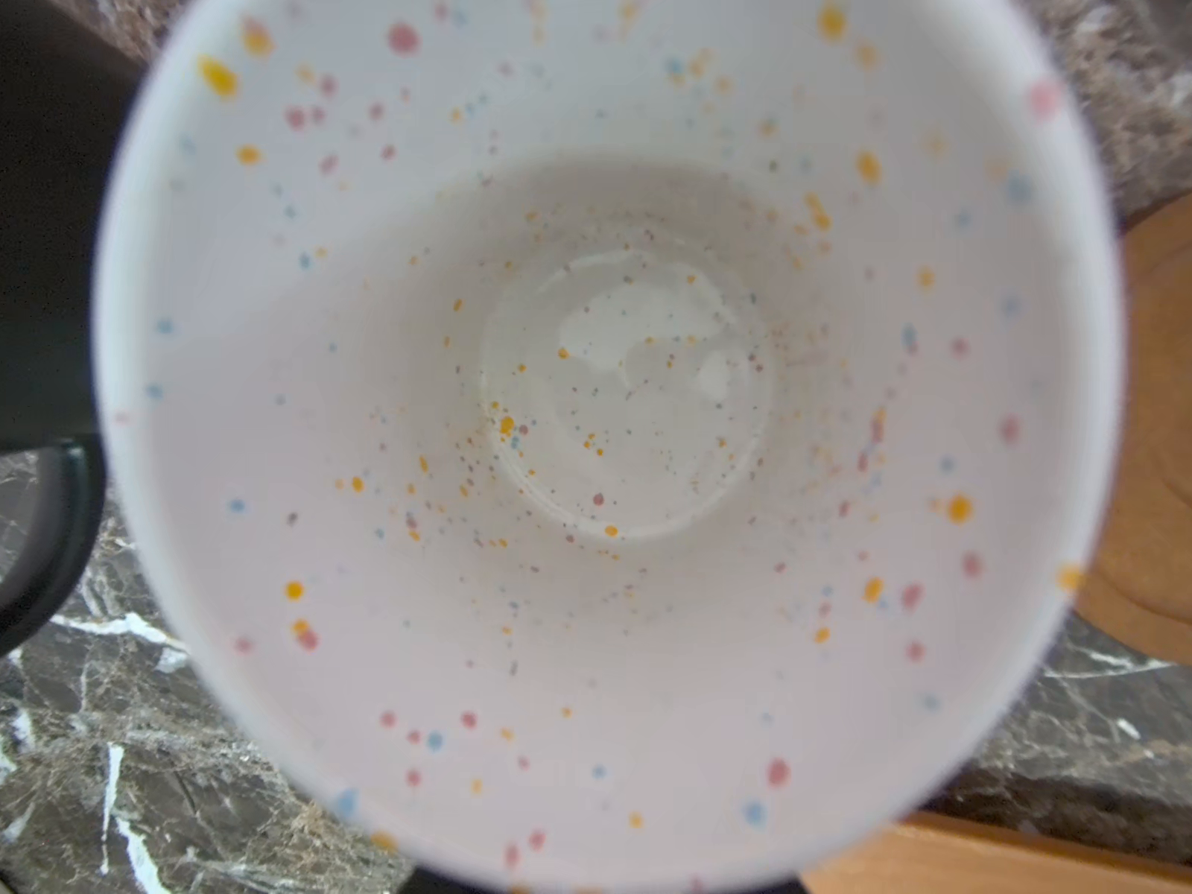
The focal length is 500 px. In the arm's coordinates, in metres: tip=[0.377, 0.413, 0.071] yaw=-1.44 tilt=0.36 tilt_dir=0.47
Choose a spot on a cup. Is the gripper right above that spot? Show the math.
Cup: pixel (606, 433)
Going straight down, the gripper lands at: (622, 602)
Offset right in the image: about -0.004 m
Offset up in the image: about 0.050 m
Image right, in the arm's axes = (cos(yaw), sin(yaw)) = (cos(-1.44), sin(-1.44)) = (0.130, -0.991)
Image up, in the arm's axes = (-sin(yaw), cos(yaw)) = (0.991, 0.130)
Move = offset right * image right + offset up * image up = -0.004 * (0.130, -0.991) + 0.050 * (0.991, 0.130) = (0.049, 0.010) m
New position = tip + move = (0.377, 0.413) + (0.049, 0.010) = (0.426, 0.423) m
Length of the move = sqrt(0.049^2 + 0.010^2) = 0.050 m
Lined up (within 0.02 m)? 0.050 >= 0.02, so no
